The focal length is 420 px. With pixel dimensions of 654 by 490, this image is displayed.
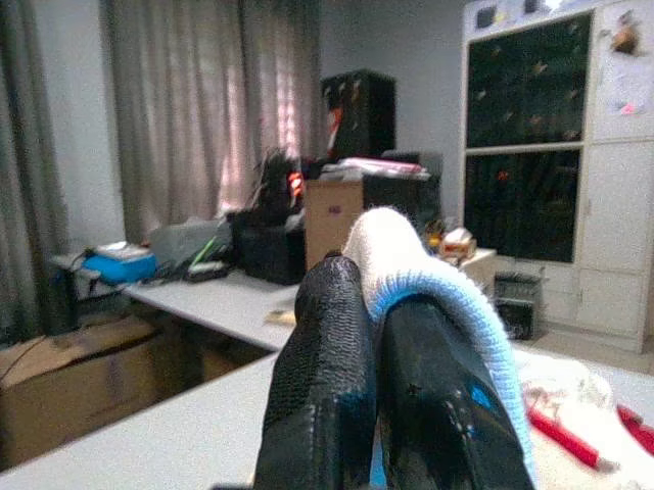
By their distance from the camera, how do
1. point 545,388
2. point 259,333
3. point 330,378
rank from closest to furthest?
point 330,378 → point 545,388 → point 259,333

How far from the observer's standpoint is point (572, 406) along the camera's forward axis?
1.785ft

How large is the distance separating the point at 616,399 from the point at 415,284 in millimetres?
763

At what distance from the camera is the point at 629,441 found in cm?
50.5

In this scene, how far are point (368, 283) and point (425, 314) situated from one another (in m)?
0.01

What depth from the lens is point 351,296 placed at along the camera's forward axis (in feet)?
0.25

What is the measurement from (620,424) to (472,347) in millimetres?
625

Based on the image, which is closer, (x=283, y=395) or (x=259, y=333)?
(x=283, y=395)

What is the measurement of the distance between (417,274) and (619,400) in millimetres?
764

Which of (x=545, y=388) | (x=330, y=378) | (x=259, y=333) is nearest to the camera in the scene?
(x=330, y=378)

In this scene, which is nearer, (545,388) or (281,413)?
(281,413)

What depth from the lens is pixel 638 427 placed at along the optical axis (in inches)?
21.16

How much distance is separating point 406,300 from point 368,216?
0.04 m

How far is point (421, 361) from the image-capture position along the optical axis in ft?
0.20

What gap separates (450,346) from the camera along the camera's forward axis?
2.50 inches

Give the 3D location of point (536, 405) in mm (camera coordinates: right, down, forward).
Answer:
(274, 206, 544)

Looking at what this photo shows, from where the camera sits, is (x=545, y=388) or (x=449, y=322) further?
(x=545, y=388)

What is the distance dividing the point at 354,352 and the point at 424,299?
1.8 cm

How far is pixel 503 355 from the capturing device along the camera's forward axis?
71 millimetres

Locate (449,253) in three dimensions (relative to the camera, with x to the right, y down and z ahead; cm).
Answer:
(43.9, 1.5, 151.9)

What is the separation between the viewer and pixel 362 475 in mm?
63

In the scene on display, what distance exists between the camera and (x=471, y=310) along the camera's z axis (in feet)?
0.23

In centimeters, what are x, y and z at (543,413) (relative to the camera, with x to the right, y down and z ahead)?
(27.5, 21.2, 53.0)
